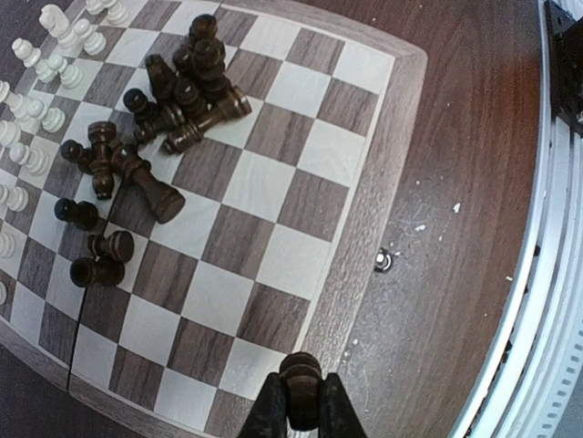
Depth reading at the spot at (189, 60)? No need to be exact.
5 inches.
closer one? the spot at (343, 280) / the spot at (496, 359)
The spot at (343, 280).
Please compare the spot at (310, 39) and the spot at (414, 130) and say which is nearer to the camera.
The spot at (310, 39).
